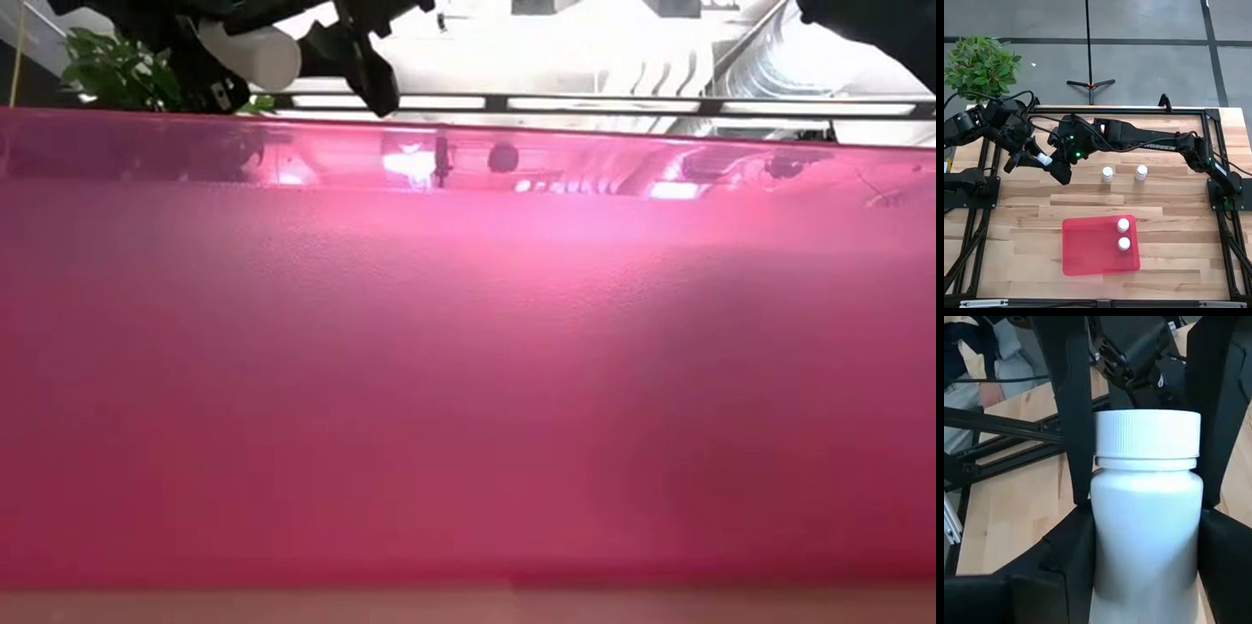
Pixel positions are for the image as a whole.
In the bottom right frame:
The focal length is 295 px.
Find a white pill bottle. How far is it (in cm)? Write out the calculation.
Location: (1144, 510)
Edge pixels: (1094, 516), (1200, 517)
Apparent size = √((1200 - 1094)² + (517 - 516)²) = 106 px
True size ≈ 3.2 cm
Distance = focal length × true size / apparent size = 295 × 3.2 / 106 = 8.9 cm
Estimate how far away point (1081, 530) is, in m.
0.079
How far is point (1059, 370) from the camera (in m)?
0.086
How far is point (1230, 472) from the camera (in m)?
0.367
